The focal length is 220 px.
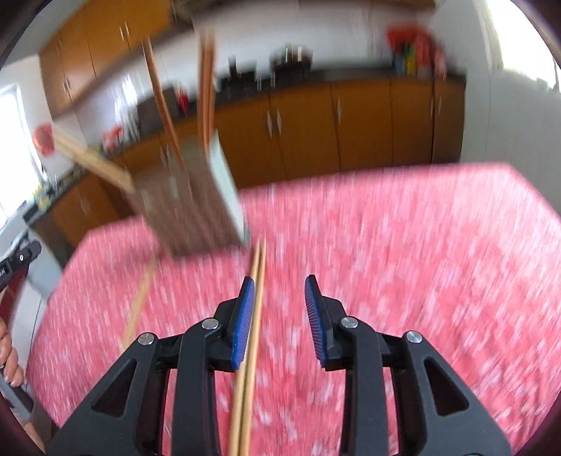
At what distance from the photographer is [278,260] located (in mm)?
285

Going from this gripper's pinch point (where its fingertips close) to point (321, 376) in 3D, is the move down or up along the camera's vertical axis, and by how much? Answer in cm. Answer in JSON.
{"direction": "down", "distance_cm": 9.8}

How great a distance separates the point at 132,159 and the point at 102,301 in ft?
4.622

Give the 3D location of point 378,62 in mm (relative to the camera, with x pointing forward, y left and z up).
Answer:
(1348, -865, 1461)

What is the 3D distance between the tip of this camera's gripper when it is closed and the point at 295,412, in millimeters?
126

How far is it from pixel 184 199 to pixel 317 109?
3.992ft

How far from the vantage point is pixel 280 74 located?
1.223 meters

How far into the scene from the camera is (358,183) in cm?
38.6

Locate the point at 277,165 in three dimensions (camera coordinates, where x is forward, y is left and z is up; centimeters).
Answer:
(141.1, 2.0, 41.7)

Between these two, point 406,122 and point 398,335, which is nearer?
point 398,335

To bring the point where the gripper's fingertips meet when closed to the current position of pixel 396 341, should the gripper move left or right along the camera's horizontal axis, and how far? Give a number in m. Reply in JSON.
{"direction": "right", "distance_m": 0.046}

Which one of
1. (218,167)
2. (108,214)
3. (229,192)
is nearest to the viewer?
(218,167)

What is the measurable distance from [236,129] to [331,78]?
0.703 m

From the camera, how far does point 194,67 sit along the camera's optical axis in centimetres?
135.2

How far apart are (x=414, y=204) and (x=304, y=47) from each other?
1.746 meters

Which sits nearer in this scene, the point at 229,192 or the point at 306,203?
the point at 229,192

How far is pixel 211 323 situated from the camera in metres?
0.078

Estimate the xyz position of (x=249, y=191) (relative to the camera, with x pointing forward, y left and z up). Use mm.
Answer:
(1527, 222, 263)

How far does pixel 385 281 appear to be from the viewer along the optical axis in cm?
22.3

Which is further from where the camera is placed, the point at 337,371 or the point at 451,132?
the point at 451,132

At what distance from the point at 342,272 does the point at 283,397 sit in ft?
0.511

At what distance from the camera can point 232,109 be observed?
1.155 meters

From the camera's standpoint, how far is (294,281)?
25.5cm

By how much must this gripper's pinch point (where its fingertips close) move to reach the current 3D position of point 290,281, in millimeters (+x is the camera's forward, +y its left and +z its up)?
(126, -12, -28)

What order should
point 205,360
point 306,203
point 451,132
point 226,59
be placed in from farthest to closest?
1. point 226,59
2. point 451,132
3. point 306,203
4. point 205,360

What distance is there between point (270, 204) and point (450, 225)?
31.1cm

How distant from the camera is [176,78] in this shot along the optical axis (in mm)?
1389
